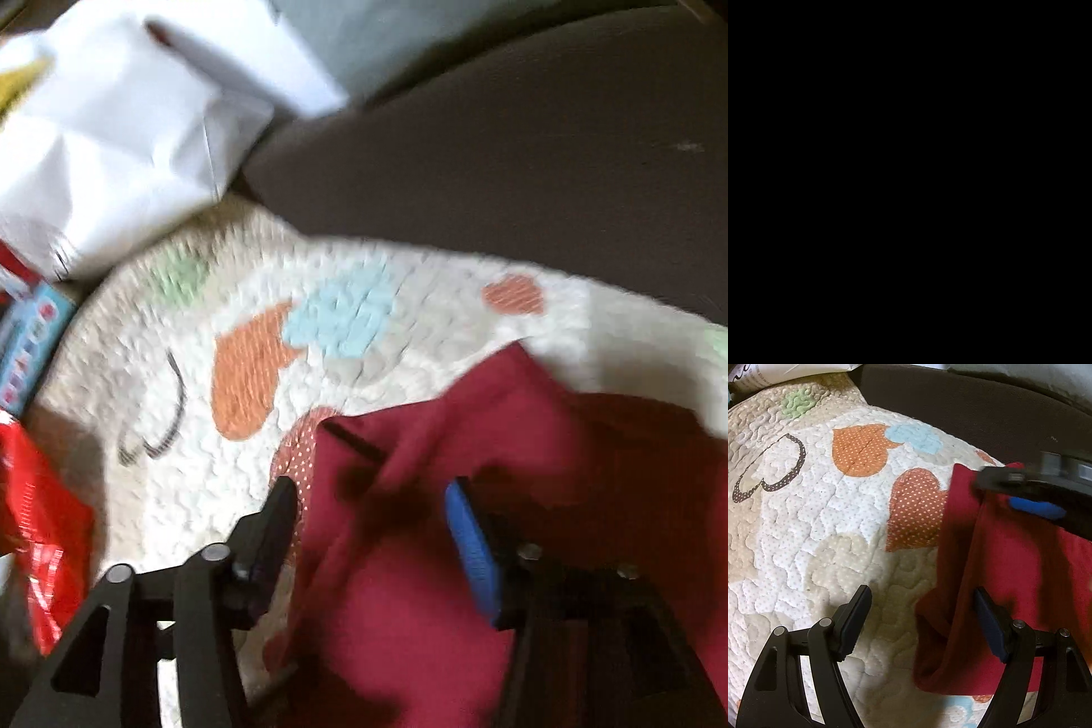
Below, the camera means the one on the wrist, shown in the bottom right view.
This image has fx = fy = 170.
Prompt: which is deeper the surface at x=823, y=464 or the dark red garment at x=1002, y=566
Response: the surface at x=823, y=464

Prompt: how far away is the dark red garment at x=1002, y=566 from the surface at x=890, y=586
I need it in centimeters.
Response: 9.5 centimeters

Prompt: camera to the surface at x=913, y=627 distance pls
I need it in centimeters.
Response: 12.9 centimeters

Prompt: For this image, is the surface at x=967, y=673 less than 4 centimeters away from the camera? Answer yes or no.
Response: no

